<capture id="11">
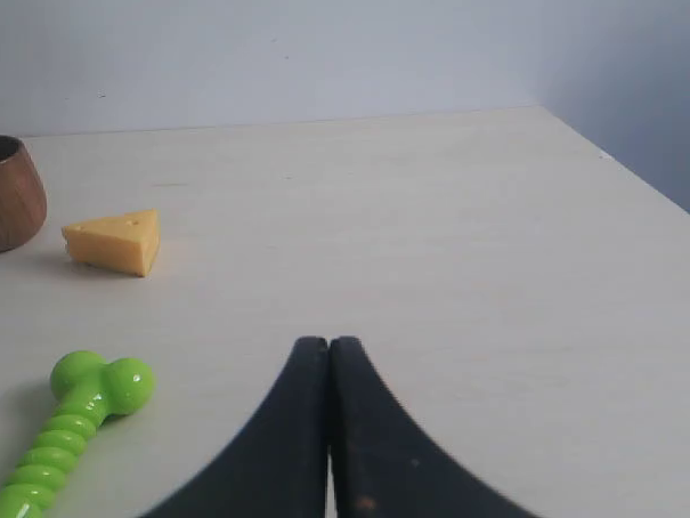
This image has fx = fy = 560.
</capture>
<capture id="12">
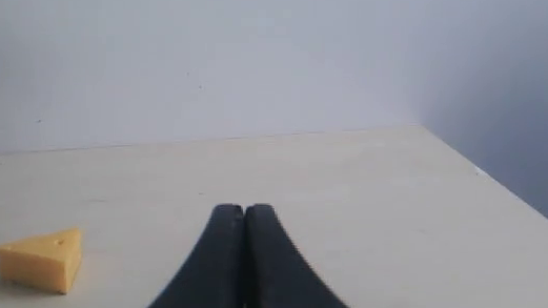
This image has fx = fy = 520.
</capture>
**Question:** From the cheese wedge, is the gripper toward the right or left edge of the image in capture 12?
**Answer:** right

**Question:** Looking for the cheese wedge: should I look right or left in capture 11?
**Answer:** left

